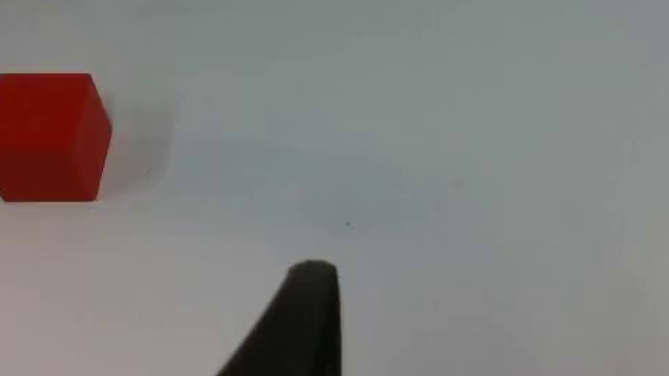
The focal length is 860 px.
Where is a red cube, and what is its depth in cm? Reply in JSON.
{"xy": [44, 133], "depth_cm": 41.8}
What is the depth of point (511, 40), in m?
0.53
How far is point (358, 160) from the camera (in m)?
0.47
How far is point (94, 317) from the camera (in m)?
0.41
